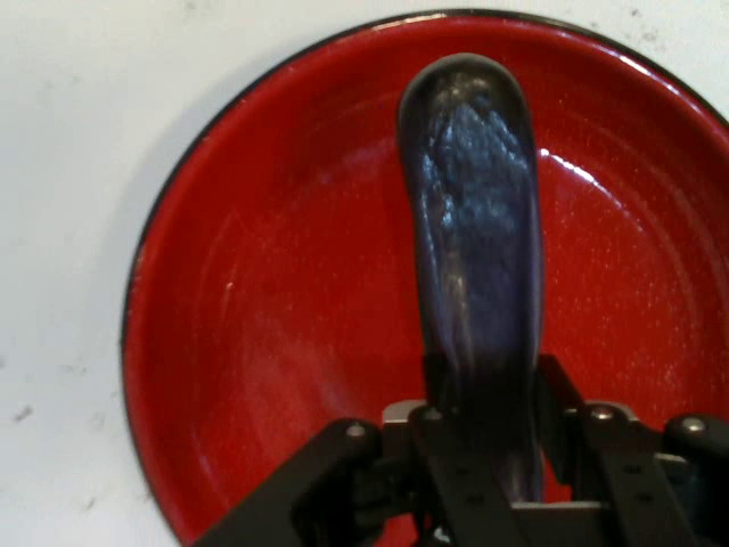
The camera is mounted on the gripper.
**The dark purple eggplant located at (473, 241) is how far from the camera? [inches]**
6.9 in

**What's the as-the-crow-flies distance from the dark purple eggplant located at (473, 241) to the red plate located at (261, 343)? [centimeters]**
13.5 cm

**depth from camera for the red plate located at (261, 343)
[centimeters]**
28.4 cm

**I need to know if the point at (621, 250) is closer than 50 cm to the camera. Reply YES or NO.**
YES

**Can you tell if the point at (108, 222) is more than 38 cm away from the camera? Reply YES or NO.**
NO

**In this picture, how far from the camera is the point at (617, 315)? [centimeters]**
26.8 cm

